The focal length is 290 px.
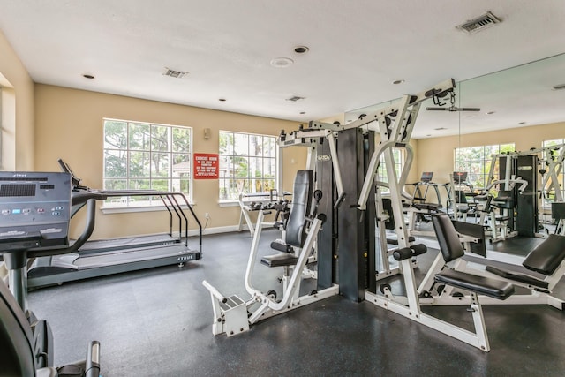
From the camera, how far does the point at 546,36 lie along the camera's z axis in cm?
303

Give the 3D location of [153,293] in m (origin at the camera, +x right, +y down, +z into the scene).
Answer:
(-1.41, 1.14, 3.11)

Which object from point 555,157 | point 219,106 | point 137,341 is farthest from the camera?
point 219,106

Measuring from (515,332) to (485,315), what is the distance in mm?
292

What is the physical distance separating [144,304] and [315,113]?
5302mm

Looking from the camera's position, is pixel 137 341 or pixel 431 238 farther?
pixel 431 238

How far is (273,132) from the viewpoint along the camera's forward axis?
285 inches

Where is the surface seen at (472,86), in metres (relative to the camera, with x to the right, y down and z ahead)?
(2.93, -1.58, 4.40)

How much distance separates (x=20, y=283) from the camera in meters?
1.33

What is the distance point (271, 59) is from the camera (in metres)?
3.66

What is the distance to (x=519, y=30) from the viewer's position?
2895 millimetres

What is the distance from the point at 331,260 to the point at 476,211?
3.63 meters

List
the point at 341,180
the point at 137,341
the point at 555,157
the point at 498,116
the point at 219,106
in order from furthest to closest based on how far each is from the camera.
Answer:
1. the point at 219,106
2. the point at 498,116
3. the point at 555,157
4. the point at 341,180
5. the point at 137,341

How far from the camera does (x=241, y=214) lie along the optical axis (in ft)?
21.5

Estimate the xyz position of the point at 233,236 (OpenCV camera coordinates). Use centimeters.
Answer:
(-104, 101, 607)

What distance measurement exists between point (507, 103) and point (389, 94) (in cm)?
182

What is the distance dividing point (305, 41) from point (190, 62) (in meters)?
1.57

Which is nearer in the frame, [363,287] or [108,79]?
[363,287]

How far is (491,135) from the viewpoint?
488 cm

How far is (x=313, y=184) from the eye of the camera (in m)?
3.06

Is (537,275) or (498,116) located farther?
(498,116)

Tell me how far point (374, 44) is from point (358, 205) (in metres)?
1.94

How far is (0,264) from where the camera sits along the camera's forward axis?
3135 mm
